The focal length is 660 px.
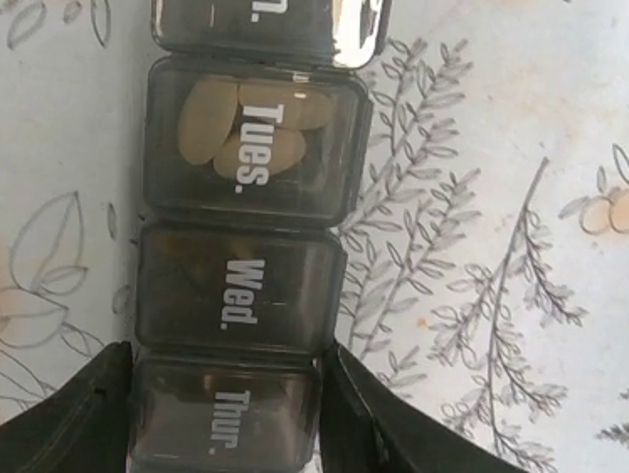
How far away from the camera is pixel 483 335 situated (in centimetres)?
16.6

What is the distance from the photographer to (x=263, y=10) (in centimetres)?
11.0

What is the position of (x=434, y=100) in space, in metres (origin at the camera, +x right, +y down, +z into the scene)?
(0.025, -0.028, 0.144)

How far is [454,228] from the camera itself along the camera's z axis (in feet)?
0.508

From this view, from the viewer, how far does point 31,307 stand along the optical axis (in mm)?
143

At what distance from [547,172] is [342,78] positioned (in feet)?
0.201

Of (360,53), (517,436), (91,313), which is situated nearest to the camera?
(360,53)

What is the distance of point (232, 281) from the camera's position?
0.408ft

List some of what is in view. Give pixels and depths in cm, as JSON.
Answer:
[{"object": "strip", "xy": [258, 4], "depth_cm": 10.9}]

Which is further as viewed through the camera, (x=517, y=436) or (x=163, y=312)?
(x=517, y=436)

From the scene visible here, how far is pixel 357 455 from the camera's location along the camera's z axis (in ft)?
0.326

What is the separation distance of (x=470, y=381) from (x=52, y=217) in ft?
0.354

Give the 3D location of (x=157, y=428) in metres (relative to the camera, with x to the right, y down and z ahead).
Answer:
(-0.033, 0.040, 0.132)

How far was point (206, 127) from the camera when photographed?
0.114 m

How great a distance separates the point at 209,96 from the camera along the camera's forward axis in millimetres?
113

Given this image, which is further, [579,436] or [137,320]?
[579,436]

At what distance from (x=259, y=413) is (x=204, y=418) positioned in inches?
0.45
